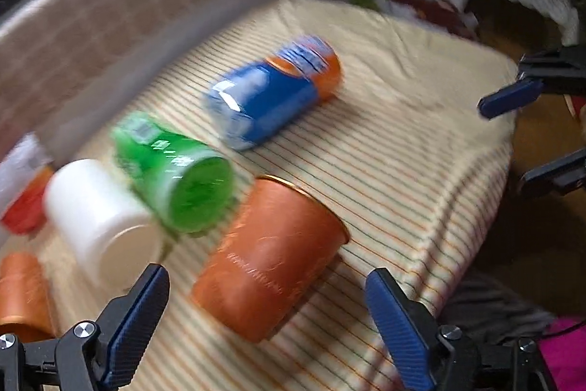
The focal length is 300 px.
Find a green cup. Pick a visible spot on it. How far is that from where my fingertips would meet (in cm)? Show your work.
Where the fingertips would meet: pixel (263, 270), depth ≈ 13.1 cm
Green cup: pixel (176, 171), depth ≈ 19.4 cm
Ahead = object depth − fingertip depth = 19.4 − 13.1 = 6.3 cm
Right of the fingertips ≈ -5.8 cm
Down from the fingertips ≈ -4.9 cm
Total distance = √(ahead² + right² + down²) = √(6.3² + (-5.8)² + (-4.9)²) = 9.9 cm
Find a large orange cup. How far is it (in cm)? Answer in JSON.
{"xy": [270, 258], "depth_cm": 15.1}
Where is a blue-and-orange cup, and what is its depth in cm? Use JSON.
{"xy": [277, 93], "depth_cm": 24.2}
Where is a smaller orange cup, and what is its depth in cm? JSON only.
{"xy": [18, 297], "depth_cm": 17.0}
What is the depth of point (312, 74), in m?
0.249
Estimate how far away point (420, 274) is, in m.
0.178
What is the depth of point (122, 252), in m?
0.187
